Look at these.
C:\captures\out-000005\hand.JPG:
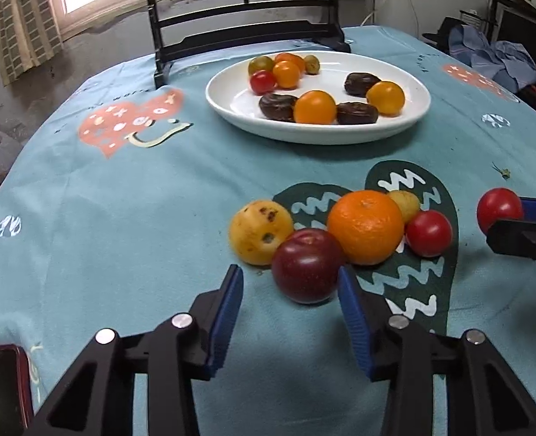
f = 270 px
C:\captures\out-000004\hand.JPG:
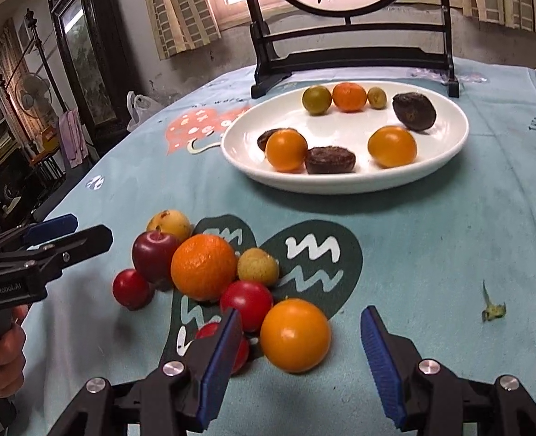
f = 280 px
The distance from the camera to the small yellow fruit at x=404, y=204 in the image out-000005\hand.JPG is one hundred fifty-seven millimetres.
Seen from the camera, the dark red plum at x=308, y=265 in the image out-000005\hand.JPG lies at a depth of one hundred twenty-five millimetres.
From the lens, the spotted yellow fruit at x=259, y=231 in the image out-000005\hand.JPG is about one hundred forty-six millimetres away.
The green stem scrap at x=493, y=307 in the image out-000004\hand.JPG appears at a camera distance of one hundred fifteen millimetres.
